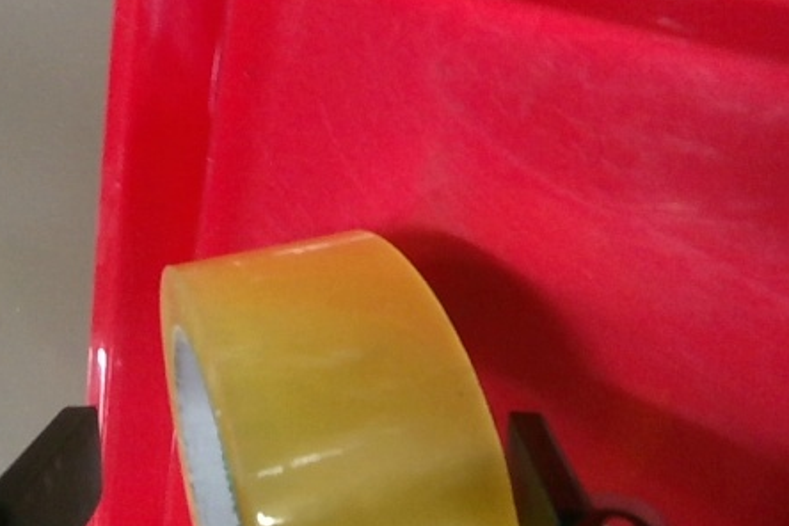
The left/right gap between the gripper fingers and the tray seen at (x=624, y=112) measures 2.8 in to the right.
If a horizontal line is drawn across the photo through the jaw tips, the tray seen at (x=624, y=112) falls above it.
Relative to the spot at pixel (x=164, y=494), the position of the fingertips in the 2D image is higher.
